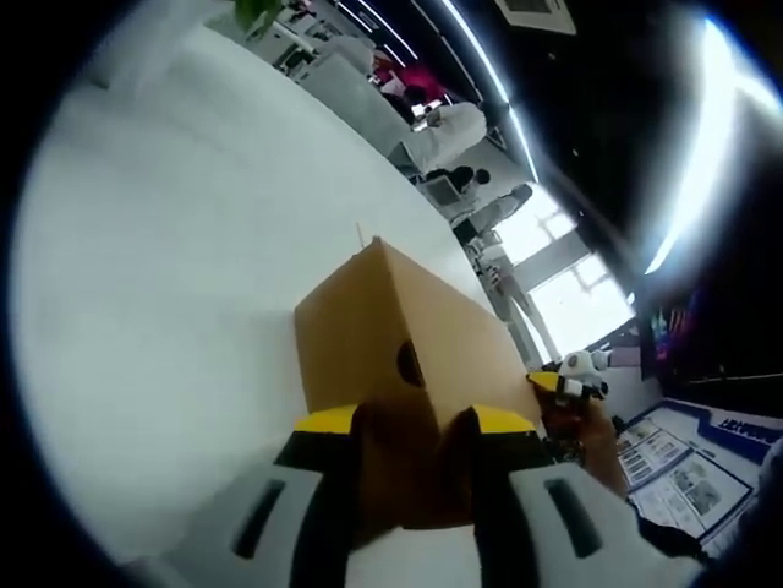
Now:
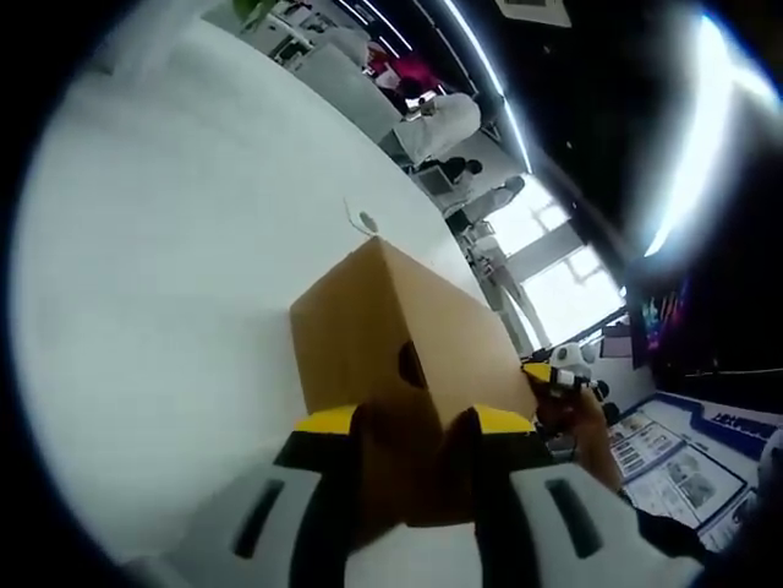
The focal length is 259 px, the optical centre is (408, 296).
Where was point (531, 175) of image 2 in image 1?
[538, 184]
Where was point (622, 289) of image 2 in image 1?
[629, 296]
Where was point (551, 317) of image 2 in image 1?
[559, 327]
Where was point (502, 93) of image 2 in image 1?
[507, 100]
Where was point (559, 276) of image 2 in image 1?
[566, 284]
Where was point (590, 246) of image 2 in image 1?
[596, 254]
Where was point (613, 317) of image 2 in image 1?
[622, 329]
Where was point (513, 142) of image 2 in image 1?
[518, 150]
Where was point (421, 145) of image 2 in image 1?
[429, 155]
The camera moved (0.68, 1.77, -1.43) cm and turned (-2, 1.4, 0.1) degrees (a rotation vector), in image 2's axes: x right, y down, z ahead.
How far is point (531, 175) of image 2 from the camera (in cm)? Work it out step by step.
In image 1: (538, 184)
Lens distortion: too large to triangulate
Depth by eye ~ 491.8 cm
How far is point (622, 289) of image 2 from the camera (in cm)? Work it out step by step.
In image 1: (629, 296)
Lens distortion: too large to triangulate
Depth by eye ~ 369.2 cm
